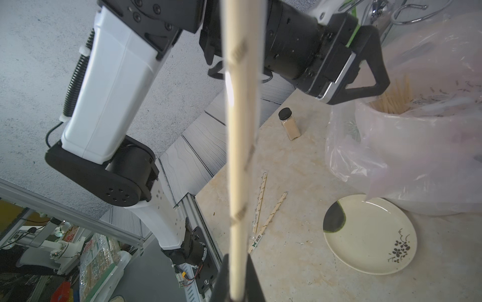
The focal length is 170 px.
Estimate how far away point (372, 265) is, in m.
0.310
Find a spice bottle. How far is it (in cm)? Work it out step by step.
Pixel: (290, 123)
Opposite edges: (282, 108), (294, 138)
Apparent size = sqrt((294 - 282)^2 + (138 - 108)^2) = 32 px
True size: about 11.0 cm
Depth = focal length * true size / apparent size = 170 * 11.0 / 32 = 58.4 cm
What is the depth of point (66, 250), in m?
0.909
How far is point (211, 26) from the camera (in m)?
0.153
